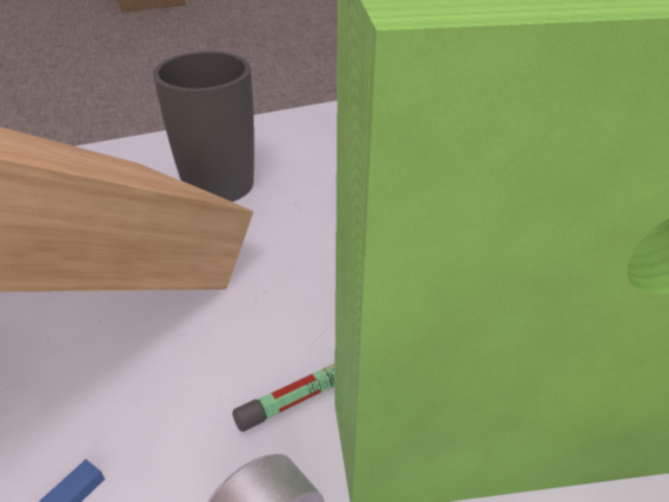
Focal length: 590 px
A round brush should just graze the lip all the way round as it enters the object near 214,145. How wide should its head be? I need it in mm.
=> 47
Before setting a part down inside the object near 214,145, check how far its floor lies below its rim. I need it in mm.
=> 68
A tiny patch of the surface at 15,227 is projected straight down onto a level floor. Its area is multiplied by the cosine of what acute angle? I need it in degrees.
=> 90
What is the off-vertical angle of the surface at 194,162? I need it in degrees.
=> 4
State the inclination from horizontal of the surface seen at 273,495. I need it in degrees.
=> 8
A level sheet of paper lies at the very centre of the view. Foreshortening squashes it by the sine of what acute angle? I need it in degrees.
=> 40
